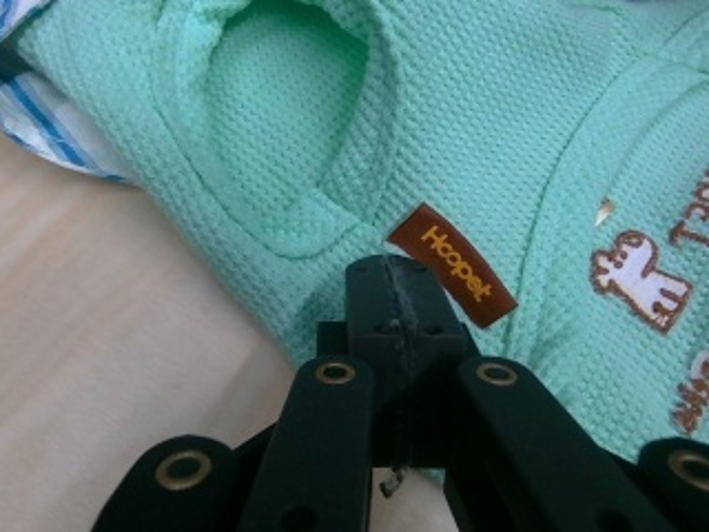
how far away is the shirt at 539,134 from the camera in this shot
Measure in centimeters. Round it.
12 cm from the camera.
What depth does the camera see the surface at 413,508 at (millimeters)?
Roughly 89 mm.
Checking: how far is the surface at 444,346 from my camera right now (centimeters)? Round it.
Roughly 8 cm.
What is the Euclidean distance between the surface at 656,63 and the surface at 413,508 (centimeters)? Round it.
13 cm or so.
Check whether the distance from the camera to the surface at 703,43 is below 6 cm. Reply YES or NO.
NO
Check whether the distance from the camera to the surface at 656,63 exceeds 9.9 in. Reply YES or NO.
NO
